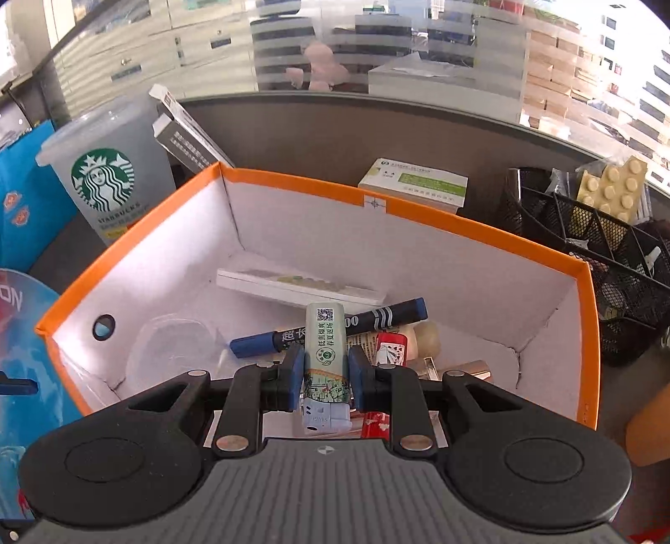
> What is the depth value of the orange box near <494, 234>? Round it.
approximately 6 inches
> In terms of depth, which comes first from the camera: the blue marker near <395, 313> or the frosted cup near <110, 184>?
the blue marker
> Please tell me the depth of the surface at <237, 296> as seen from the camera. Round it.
approximately 11 inches
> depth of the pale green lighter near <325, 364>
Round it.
approximately 5 inches
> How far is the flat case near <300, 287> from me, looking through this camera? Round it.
approximately 8 inches
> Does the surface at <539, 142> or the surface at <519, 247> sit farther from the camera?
the surface at <539, 142>
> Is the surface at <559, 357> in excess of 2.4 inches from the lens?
yes
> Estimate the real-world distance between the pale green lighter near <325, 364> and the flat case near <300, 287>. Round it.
approximately 4 inches
